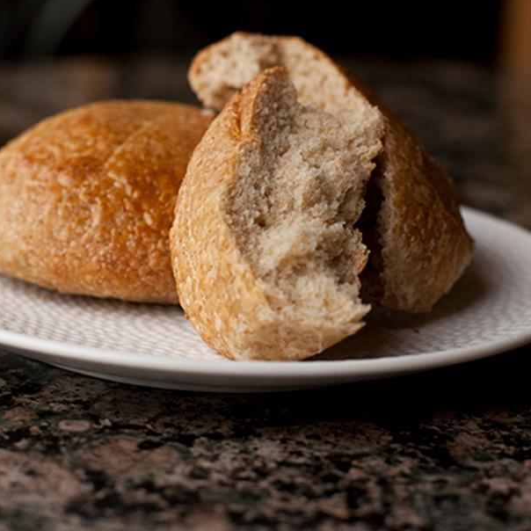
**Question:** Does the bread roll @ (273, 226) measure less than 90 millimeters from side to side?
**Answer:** Yes

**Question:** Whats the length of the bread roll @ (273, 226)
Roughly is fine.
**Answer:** 83 millimeters

